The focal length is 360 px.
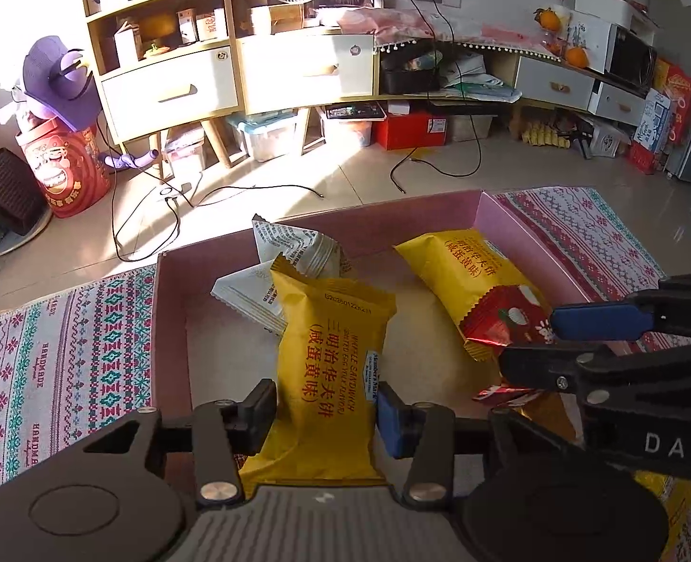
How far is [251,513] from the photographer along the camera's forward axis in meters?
0.051

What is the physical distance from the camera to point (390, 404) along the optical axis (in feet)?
0.382

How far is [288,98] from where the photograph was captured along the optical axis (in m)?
0.903

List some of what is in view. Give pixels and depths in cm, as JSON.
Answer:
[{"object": "yellow snack packet", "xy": [335, 371], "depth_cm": 13.4}, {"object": "pale packets", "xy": [304, 246], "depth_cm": 19.5}, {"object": "cabinet", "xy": [221, 77], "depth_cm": 79.4}, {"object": "pink box", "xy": [171, 314], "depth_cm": 19.8}]

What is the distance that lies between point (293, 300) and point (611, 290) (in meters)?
0.287

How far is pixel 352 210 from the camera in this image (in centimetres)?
24.2

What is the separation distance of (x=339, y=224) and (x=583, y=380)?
189 millimetres

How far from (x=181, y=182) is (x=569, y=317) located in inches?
42.32

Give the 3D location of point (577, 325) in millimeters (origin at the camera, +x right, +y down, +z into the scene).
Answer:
(115, 20, 146)

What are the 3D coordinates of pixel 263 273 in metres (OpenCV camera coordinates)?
(-0.044, -0.004, 0.185)

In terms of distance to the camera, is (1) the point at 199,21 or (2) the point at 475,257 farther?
(1) the point at 199,21

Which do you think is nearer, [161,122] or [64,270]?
[64,270]

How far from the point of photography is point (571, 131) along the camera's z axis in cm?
127.3

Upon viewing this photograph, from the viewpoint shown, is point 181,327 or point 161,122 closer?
point 181,327

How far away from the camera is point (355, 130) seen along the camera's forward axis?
3.518 feet

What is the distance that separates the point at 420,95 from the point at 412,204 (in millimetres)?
921

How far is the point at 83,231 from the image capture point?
838mm

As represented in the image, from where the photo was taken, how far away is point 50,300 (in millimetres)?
234
